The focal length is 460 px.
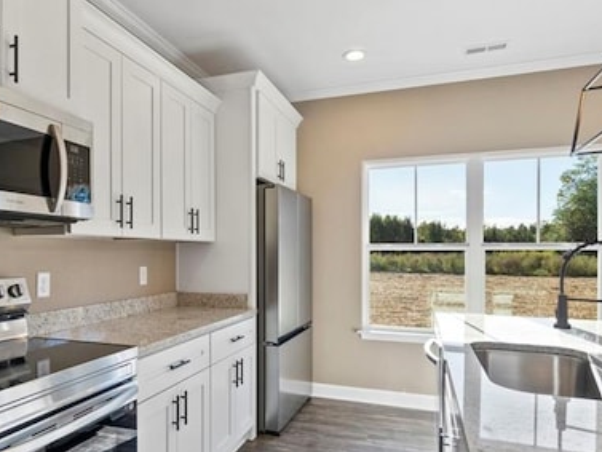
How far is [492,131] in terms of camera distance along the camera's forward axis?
153 inches

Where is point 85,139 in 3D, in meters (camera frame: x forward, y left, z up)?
(1.92, 0.92, 0.36)

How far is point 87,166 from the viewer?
192 centimetres

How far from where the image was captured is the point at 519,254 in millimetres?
3798

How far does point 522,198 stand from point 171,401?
3139 millimetres

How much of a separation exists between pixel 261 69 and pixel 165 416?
268cm

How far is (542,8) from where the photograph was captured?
9.73ft

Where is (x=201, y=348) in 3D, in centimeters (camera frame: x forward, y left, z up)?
(236, 53, -66)

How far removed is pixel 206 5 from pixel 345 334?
278 cm

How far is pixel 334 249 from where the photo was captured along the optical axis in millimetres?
4169

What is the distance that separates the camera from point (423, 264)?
402 cm

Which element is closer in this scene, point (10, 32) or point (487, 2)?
point (10, 32)

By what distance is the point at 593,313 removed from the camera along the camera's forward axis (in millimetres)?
3686

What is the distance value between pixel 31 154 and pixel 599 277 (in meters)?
3.86

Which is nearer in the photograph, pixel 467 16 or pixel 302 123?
pixel 467 16

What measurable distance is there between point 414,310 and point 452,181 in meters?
1.14

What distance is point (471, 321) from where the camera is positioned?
261 centimetres

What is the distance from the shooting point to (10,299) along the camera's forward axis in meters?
1.83

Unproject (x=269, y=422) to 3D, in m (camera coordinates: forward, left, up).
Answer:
(3.16, 0.23, -1.40)

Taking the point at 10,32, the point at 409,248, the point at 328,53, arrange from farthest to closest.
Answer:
1. the point at 409,248
2. the point at 328,53
3. the point at 10,32

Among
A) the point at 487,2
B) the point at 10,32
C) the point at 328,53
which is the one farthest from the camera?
the point at 328,53

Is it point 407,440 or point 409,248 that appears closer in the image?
point 407,440

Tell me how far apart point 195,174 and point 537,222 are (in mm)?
2683
